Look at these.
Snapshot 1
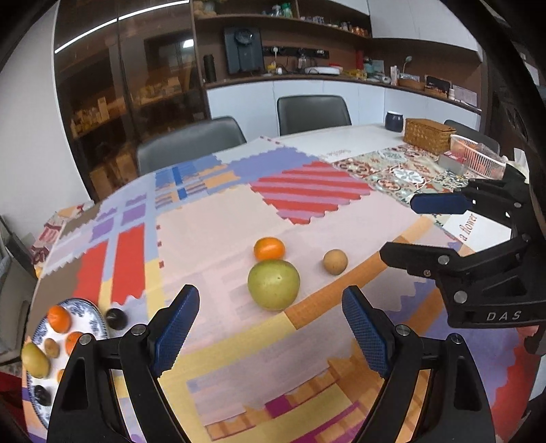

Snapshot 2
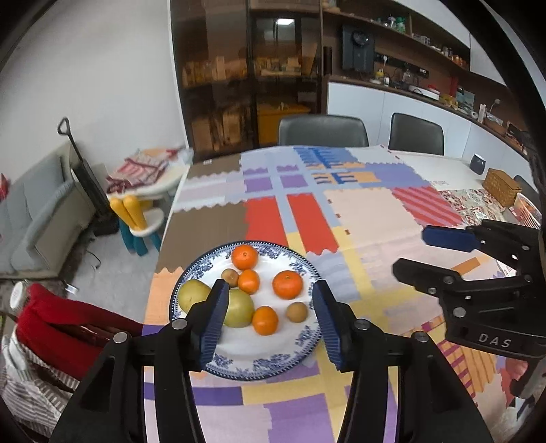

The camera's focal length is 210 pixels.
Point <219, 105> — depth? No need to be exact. 1109 mm
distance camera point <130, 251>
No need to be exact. 1290 mm
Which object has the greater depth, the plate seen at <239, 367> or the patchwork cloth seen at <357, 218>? The patchwork cloth
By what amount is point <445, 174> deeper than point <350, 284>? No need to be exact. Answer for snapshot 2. 277 mm
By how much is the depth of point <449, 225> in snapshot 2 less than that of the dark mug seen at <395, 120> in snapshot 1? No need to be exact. 325 mm
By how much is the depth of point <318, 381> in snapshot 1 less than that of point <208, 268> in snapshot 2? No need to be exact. 176 mm
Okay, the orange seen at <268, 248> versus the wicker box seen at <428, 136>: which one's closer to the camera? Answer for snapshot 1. The orange
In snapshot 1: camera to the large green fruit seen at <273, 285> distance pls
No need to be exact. 172 mm
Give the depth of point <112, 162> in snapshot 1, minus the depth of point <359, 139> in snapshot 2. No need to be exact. 242 mm
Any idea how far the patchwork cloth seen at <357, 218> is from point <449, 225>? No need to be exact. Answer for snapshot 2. 262 mm
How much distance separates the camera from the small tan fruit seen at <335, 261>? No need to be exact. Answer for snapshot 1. 210 mm
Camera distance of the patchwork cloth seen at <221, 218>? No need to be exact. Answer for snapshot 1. 326 mm
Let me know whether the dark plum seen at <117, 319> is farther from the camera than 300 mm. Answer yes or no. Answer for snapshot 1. No
